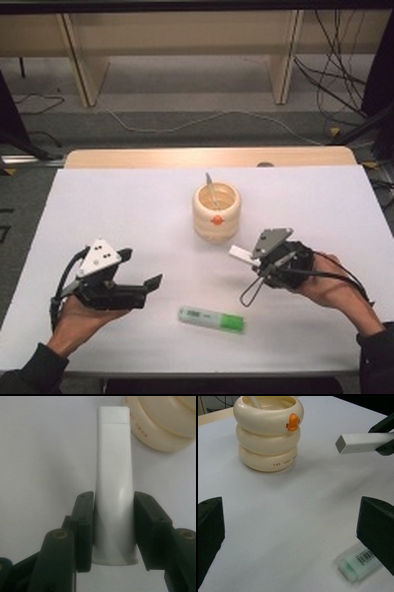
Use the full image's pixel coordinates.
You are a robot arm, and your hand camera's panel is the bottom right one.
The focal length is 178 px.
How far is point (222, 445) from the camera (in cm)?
34.4
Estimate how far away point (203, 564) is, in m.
0.074
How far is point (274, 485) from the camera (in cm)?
27.5
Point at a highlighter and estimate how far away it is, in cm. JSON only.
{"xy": [360, 563], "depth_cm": 18.0}
